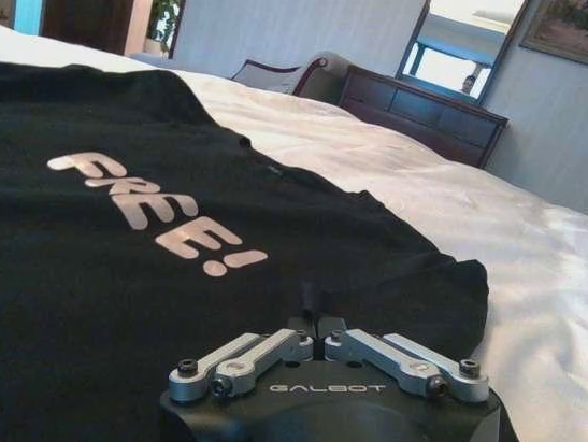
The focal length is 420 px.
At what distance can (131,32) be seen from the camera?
15.981ft

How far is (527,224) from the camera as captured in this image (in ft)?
2.239

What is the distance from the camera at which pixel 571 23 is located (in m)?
2.857

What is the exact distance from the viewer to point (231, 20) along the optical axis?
404.8 centimetres

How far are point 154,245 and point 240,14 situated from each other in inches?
167.39

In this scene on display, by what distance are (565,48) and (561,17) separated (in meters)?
0.210

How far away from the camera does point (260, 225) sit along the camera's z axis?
1.033 ft

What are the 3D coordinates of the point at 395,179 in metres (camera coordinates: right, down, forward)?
(0.160, -0.066, 0.669)

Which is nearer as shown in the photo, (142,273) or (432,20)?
(142,273)

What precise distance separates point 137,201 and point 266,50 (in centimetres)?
398.5

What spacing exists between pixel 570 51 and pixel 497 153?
80.2 centimetres

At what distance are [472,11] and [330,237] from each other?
3.421 meters

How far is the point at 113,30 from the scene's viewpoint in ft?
15.432

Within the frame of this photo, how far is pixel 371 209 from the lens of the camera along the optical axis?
42.4 centimetres

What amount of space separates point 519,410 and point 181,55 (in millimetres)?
4713

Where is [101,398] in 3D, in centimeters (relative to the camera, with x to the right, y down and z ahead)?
(-7.1, 6.5, 15.3)

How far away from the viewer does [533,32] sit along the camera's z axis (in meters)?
2.961

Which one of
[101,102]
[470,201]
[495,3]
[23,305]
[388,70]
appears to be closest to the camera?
[23,305]

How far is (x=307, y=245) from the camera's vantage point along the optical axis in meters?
0.314

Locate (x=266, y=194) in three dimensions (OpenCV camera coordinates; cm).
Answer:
(-2.4, -2.3, 36.8)

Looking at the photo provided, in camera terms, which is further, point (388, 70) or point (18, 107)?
point (388, 70)

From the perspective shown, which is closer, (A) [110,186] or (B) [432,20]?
(A) [110,186]

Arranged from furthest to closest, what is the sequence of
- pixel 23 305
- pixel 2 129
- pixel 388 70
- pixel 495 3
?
pixel 388 70 > pixel 495 3 > pixel 2 129 > pixel 23 305
